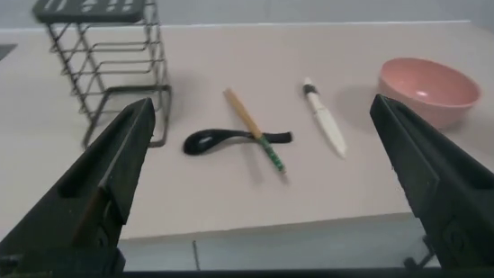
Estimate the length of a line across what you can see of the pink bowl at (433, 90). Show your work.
Actual span ≈ 15.2 cm
Edges: (387, 61), (467, 112)
Apparent span = √((467 - 387)² + (112 - 61)²) = 95 px
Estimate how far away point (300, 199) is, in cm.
36.2
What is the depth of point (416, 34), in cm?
80.3
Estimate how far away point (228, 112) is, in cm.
49.4
